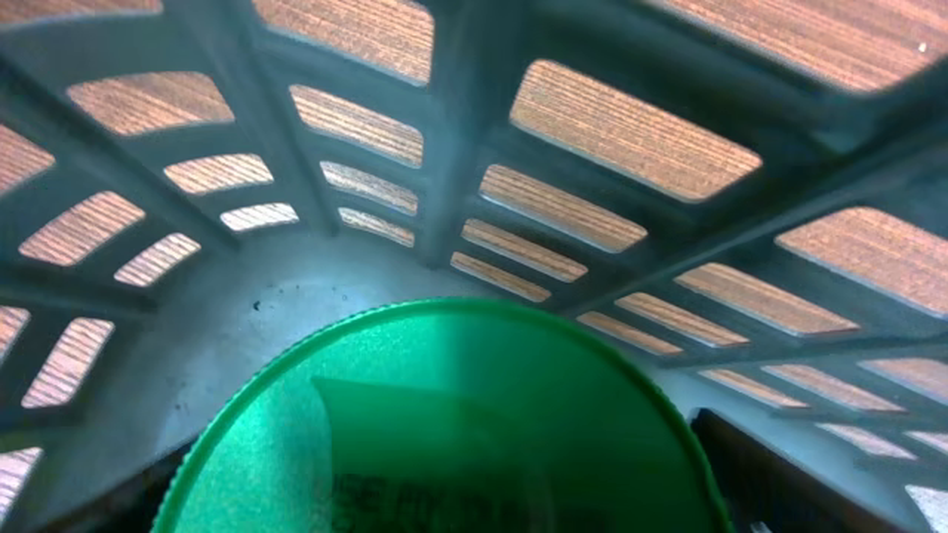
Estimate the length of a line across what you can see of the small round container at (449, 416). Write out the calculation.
Real size ≈ 5.7 cm
Opposite edges: (218, 416), (679, 416)
Size in pixels = 679 - 218 = 461 px
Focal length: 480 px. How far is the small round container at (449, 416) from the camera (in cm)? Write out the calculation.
Distance = focal length × real size / size in pixels = 480 × 5.7 / 461 = 5.9 cm
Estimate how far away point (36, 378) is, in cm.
10.3
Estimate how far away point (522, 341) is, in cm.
6.0
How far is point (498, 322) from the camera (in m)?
0.060
